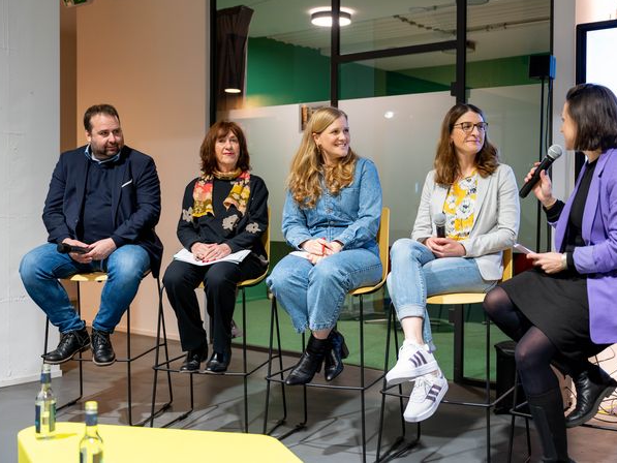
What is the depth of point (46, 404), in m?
2.262
